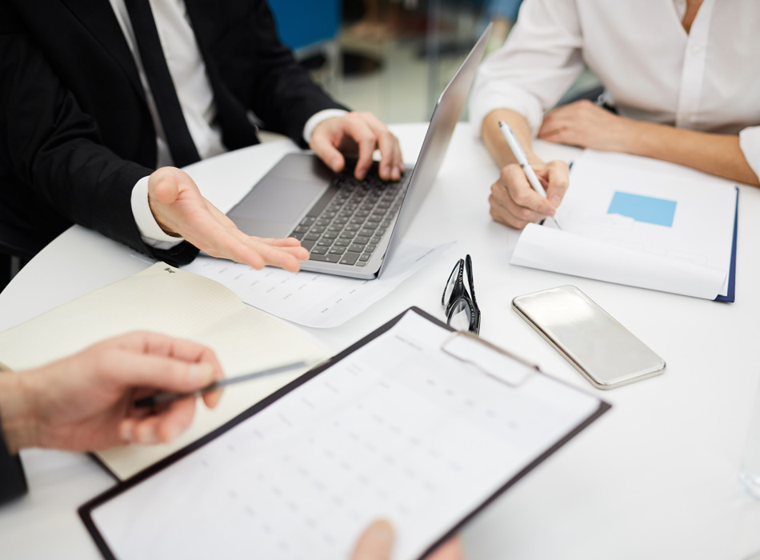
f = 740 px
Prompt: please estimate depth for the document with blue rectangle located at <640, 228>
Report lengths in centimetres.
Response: 75.7 centimetres

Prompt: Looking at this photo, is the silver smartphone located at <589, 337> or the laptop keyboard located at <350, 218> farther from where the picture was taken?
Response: the laptop keyboard

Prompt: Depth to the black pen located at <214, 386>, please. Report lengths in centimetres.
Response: 49.0 centimetres

